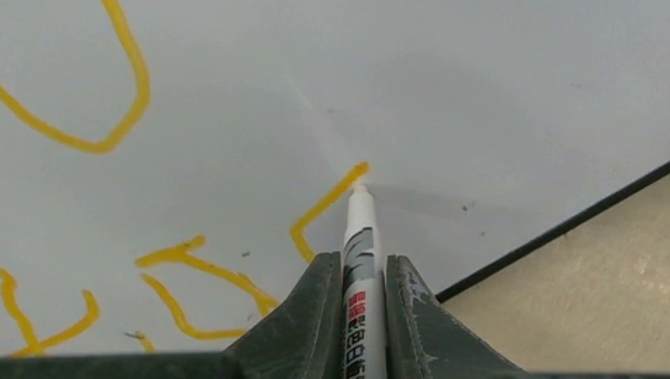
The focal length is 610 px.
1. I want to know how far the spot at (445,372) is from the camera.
8 cm, roughly.
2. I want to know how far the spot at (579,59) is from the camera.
18 cm, roughly.
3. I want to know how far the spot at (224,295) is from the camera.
21 cm, roughly.
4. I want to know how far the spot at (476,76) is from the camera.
18 cm, roughly.
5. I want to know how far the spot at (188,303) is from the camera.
21 cm, roughly.
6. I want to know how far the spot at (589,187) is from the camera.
22 cm, roughly.
